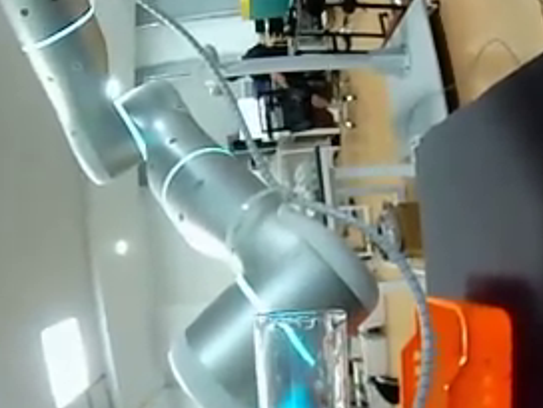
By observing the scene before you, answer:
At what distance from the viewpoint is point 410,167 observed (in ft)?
6.013

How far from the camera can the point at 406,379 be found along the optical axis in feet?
1.649

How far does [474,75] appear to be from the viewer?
172.8 cm

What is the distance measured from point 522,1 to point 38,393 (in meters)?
3.376

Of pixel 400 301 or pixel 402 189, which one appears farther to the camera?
pixel 400 301

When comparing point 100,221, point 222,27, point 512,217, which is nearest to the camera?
point 512,217

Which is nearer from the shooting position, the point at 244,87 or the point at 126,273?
the point at 126,273

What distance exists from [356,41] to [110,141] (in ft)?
11.087

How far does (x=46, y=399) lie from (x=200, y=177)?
2802 mm

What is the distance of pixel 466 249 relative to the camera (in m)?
0.497

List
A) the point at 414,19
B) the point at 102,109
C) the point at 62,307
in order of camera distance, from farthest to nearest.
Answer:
the point at 62,307 > the point at 414,19 > the point at 102,109

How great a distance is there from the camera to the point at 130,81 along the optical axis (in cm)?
523.8

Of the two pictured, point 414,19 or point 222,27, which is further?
point 222,27

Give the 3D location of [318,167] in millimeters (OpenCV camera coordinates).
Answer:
(194, -157, 1767)

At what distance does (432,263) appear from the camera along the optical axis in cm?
61.3

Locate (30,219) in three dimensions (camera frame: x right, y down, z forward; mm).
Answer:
(-1731, 37, 2716)

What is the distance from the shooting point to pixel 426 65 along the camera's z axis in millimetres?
2030

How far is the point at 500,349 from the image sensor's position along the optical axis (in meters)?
0.374

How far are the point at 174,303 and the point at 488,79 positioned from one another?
4429mm

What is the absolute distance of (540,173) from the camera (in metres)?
0.334

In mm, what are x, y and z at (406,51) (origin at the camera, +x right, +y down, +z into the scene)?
(757, -915, 2274)

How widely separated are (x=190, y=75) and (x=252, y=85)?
1246 millimetres

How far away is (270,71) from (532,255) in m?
2.127
